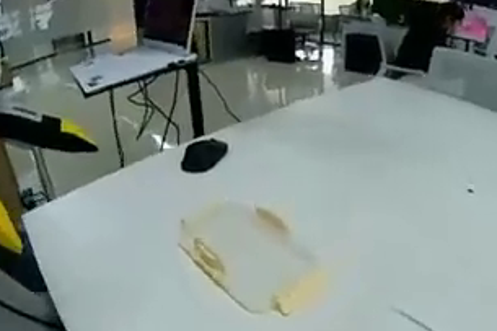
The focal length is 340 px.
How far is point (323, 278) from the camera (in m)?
0.373
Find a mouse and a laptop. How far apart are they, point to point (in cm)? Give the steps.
Mouse: pixel (204, 155), depth ≈ 60.5 cm
Laptop: pixel (152, 38), depth ≈ 88.1 cm
Offset in the image plane ≈ 42.0 cm
Depth offset = 88.1 - 60.5 = 27.6 cm
Straight-line distance = sqrt(offset in the image plane^2 + depth offset^2) = sqrt(42.0^2 + 27.6^2) = 50.3 cm
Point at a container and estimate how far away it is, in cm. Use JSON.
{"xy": [251, 253], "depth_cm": 41.2}
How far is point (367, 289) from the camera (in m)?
0.354
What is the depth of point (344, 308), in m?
0.333
